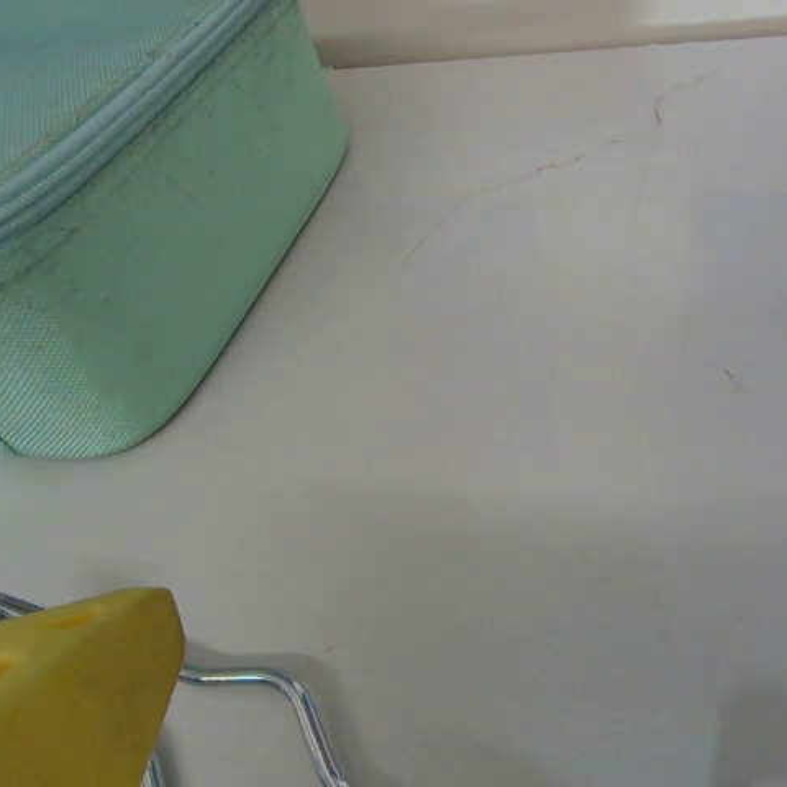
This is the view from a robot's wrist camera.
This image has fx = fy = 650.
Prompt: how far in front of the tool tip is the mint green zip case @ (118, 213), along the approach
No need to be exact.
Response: approx. 12 centimetres

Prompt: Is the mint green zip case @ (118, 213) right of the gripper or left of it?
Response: left

